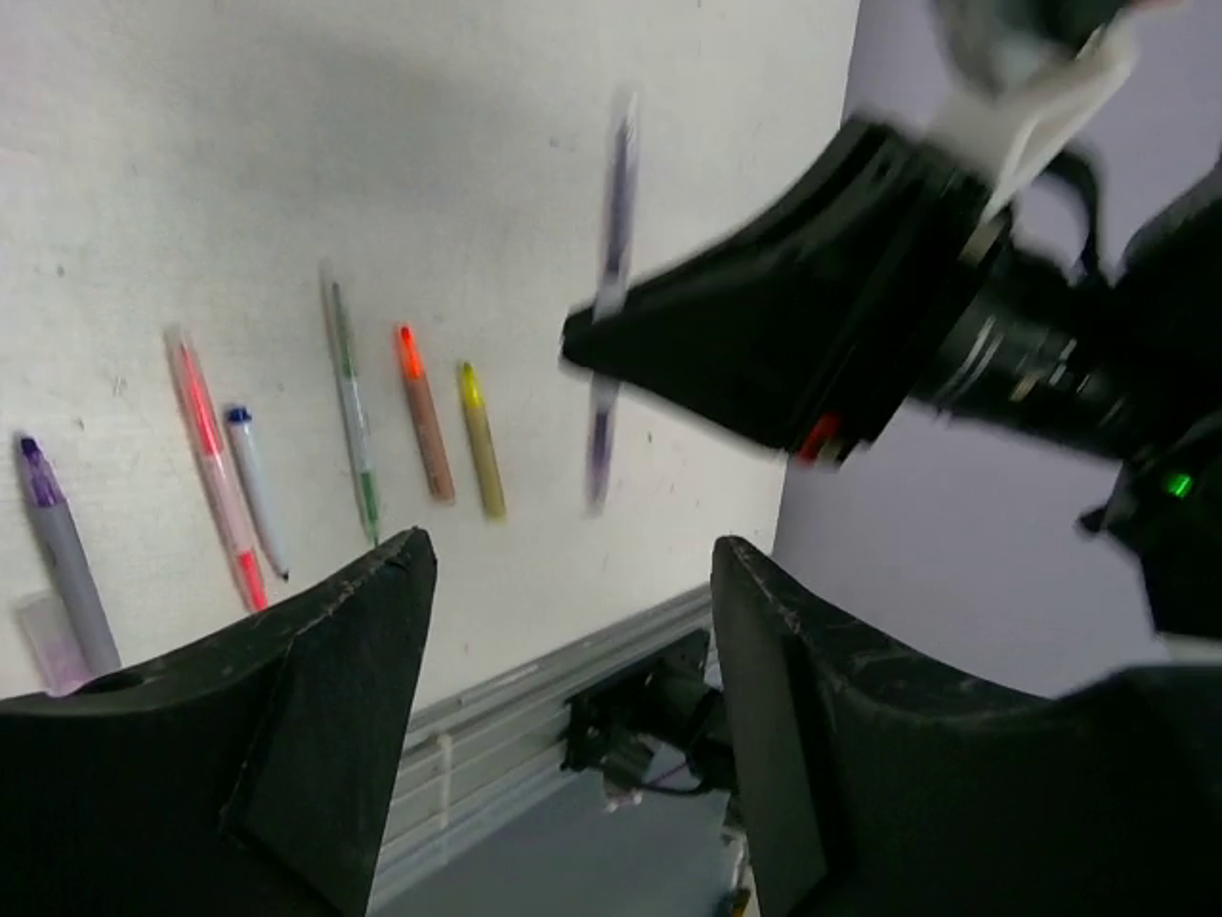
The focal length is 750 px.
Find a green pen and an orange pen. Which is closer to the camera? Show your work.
Green pen: at (337, 316), depth ≈ 35.0 cm
Orange pen: at (426, 425), depth ≈ 40.1 cm
Compare the depths: 35.0 < 40.1
Closer to the camera: green pen
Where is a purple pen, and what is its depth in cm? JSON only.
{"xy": [48, 507], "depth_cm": 27.0}
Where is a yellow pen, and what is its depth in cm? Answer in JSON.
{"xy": [472, 400], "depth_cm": 42.5}
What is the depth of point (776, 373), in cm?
24.3
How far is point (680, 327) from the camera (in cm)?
23.9
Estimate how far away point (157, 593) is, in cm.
31.6
